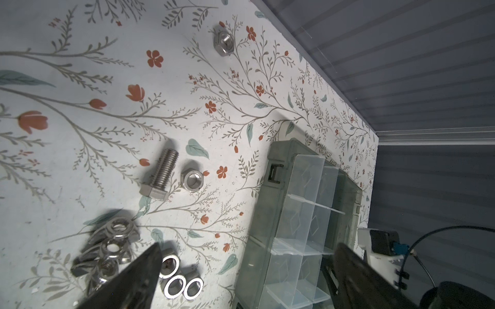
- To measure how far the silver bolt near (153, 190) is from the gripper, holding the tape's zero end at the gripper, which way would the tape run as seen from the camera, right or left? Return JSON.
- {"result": "left"}
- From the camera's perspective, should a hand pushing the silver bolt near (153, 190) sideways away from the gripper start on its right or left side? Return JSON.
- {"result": "right"}
